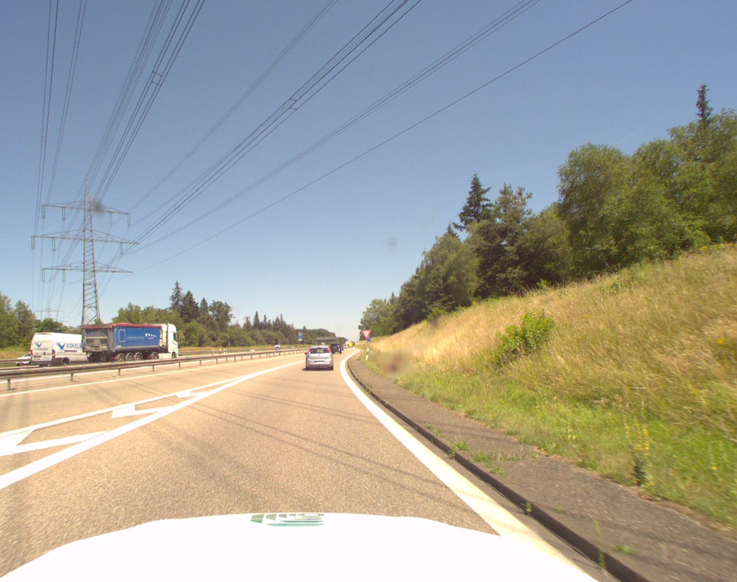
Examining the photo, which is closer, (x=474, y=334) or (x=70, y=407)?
(x=70, y=407)

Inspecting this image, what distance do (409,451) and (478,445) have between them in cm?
109

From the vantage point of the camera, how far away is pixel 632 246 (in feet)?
107

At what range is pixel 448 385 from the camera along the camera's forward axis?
534 inches

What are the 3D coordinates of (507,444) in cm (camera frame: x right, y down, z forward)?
(181, 209, 650)

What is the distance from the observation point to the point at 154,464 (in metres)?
5.21

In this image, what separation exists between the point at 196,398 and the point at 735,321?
11.6 metres

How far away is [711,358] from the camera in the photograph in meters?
8.02

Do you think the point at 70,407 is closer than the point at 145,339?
Yes

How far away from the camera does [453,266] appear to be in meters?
67.1

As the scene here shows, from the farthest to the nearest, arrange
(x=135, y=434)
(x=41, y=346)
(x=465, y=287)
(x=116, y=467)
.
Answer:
1. (x=465, y=287)
2. (x=41, y=346)
3. (x=135, y=434)
4. (x=116, y=467)

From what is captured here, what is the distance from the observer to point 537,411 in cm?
848

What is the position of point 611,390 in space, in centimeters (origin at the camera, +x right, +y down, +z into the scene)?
(392, 169, 842)

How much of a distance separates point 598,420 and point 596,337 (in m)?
4.59

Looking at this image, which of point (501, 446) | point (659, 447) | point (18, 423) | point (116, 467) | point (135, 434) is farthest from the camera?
point (18, 423)

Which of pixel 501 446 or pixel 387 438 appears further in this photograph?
pixel 387 438

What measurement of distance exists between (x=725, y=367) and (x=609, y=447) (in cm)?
303

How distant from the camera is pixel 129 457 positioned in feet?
17.5

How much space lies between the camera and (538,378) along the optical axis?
422 inches

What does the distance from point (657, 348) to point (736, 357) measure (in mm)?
1285

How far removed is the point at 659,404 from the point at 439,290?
6085cm

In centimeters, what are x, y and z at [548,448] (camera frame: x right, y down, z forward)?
(216, 197, 606)

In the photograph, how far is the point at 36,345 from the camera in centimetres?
2748
